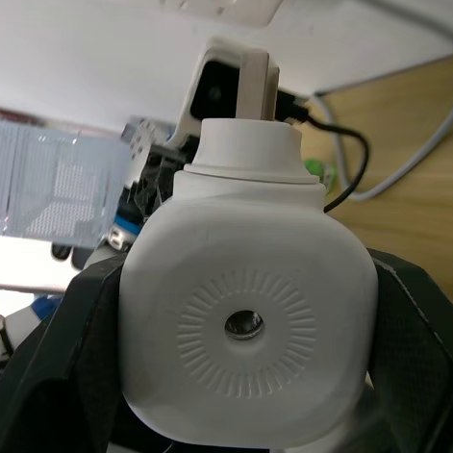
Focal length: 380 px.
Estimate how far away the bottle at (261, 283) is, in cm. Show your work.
True size ≈ 5.4 cm
Edges: (122, 276), (376, 290)
Size in the image = √((376 − 122)² + (290 − 276)²) = 254 px
Distance from the camera = focal length × true size / size in the image = 380 × 5.4 / 254 = 8.1 cm
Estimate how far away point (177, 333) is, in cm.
8.0
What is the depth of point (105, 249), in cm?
38.7
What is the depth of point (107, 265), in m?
0.086
